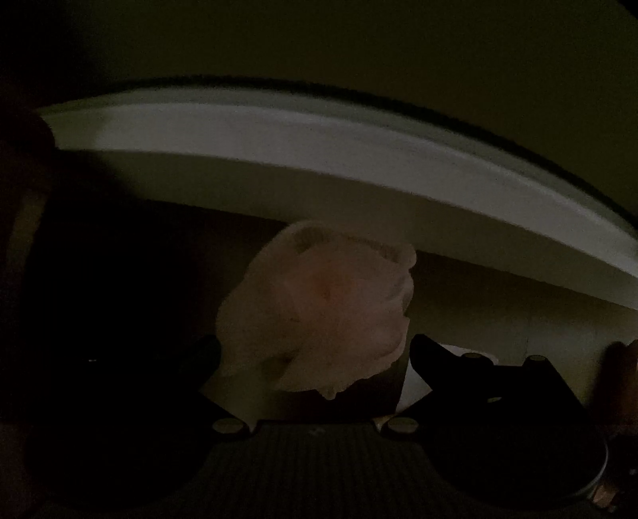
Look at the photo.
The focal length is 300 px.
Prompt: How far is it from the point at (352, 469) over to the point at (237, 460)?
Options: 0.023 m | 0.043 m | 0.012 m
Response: 0.023 m

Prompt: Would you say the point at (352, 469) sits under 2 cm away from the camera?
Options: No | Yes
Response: No

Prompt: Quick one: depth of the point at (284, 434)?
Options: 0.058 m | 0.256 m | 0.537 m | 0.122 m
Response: 0.058 m

